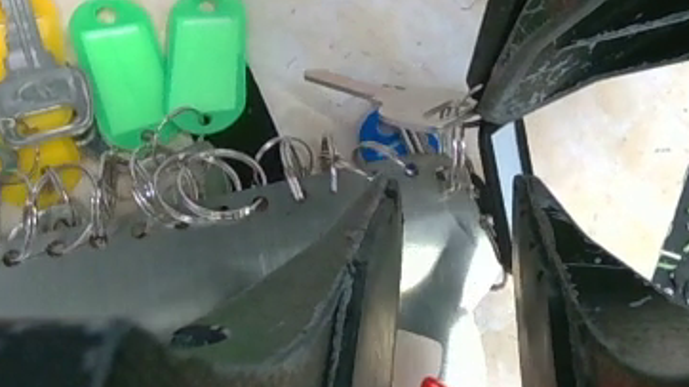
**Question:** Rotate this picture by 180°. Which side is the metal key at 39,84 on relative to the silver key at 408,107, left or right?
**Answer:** right

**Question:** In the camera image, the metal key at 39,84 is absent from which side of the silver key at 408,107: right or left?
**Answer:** right

